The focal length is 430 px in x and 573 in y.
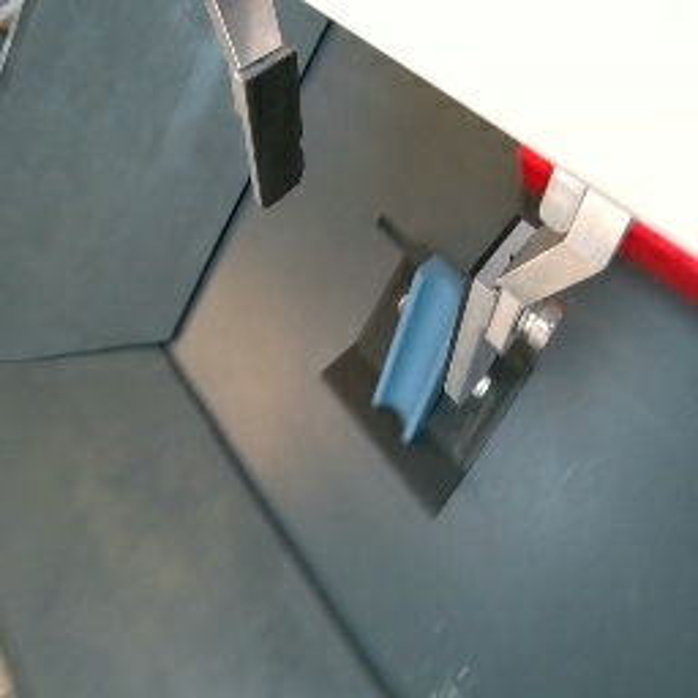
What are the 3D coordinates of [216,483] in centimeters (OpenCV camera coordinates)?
(-11.7, 9.6, 40.1)

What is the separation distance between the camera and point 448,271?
270mm

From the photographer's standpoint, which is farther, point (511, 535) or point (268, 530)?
point (268, 530)

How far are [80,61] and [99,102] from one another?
26 mm

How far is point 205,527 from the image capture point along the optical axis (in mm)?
382

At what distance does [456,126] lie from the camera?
1.117ft

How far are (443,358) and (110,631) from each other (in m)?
0.306

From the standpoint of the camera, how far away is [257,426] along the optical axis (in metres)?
0.411

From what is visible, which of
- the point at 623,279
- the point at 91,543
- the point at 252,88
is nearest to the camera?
the point at 252,88

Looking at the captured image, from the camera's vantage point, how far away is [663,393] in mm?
275

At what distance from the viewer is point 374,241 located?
1.204 ft

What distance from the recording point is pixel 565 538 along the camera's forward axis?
29.6 cm

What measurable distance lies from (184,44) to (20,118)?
0.495ft

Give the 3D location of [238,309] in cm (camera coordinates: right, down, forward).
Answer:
(-10.3, -3.0, 42.6)

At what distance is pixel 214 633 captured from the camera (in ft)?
1.128

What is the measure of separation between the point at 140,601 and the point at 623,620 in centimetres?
36.1

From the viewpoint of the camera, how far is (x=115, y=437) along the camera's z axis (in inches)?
16.20

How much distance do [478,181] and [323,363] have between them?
0.173 meters

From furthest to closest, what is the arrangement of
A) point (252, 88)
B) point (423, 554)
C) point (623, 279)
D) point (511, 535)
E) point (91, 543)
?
point (91, 543) > point (423, 554) > point (511, 535) > point (623, 279) > point (252, 88)

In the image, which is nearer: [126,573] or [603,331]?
[603,331]

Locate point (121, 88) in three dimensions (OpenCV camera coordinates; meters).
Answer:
(-0.197, -0.175, 0.377)

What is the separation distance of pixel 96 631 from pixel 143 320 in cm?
22.2
